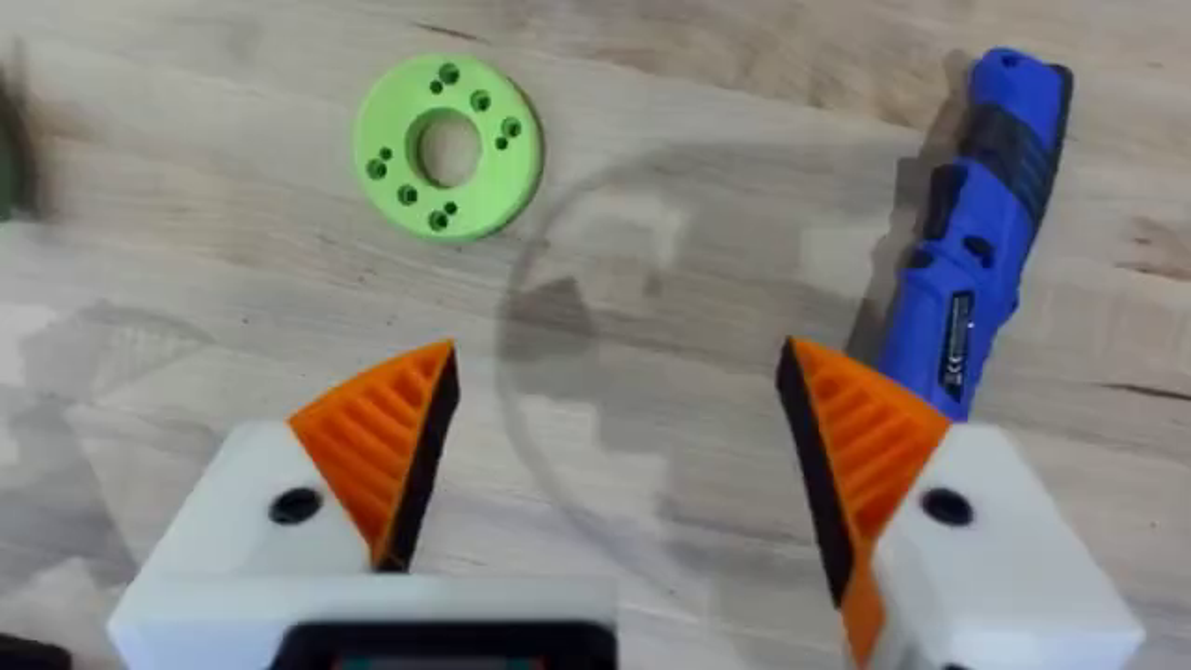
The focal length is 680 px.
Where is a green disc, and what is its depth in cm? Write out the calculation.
Position in the image: (440, 84)
Edges: (447, 54), (447, 241)
Span in pixels = 241 - 54 = 187 px
True span ≈ 8.7 cm
Distance from the camera = focal length × true span / span in pixels = 680 × 8.7 / 187 = 31.6 cm
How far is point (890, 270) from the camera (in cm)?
34.8
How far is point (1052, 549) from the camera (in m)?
0.112
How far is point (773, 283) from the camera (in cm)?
35.1
